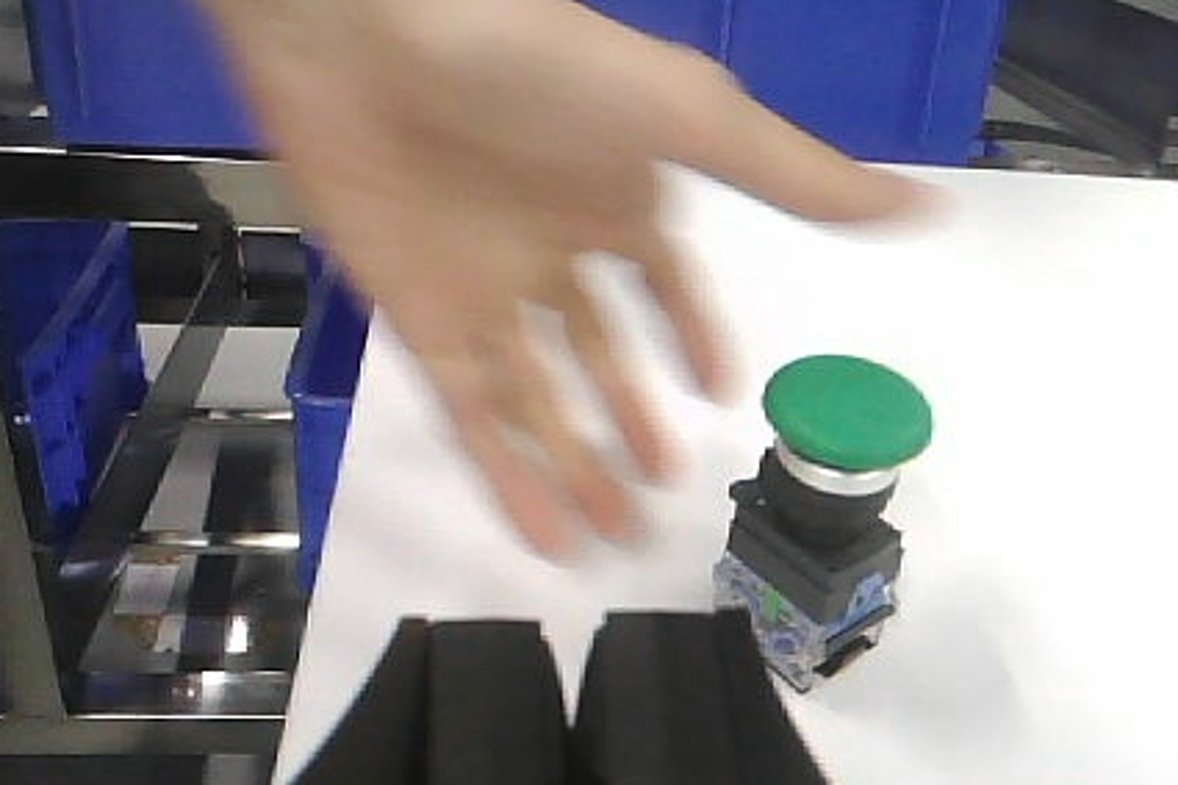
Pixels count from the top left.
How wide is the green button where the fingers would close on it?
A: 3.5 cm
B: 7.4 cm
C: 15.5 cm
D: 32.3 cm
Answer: A: 3.5 cm
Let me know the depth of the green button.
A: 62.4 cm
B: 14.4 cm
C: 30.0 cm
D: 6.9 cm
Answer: C: 30.0 cm
